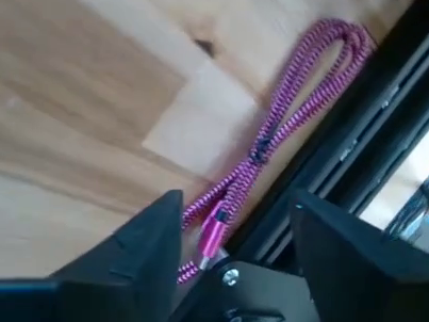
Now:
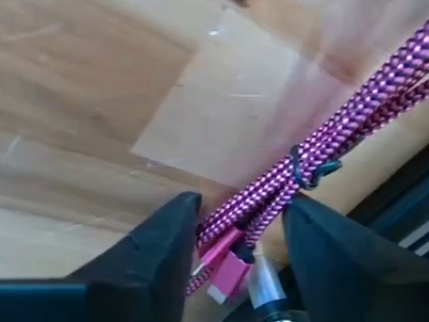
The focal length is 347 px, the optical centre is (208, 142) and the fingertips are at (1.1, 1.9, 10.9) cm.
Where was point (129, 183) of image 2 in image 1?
[137, 170]
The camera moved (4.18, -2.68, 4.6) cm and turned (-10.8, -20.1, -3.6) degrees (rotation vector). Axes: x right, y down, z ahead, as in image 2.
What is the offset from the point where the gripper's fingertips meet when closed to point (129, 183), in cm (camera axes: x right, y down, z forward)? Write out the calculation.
Match in image 1: (137, 170)
Lens distortion: small
With the camera's turn undone = (137, 170) rotated by (10.8, 20.1, 3.6) degrees = (261, 103)
Parallax in x = 261 - 129 = 132 px
Pixels from centre = 261 - 208 = 53 px
Depth = (focal length * move right - pixels from centre * move ahead) / parallax = (347 * 4.18 - 53 * 4.6) / 132 = (1450.46 - 243.8) / 132 = 1206.66 / 132 = 9.1 cm
Right of the camera = (x - centre x) * depth / focal length = (129 - 208) * 9.1 / 347 = -2.1 cm
Down from the camera = (y - centre y) * depth / focal length = (183 - 142) * 9.1 / 347 = 1.1 cm
Offset = (right, down, depth) - fingertips = (-2.1, 1.1, 9.1) - (1.1, 1.9, 10.9) = (-3.2, -0.8, -1.8) cm
Is that point where the fingertips would close? maybe
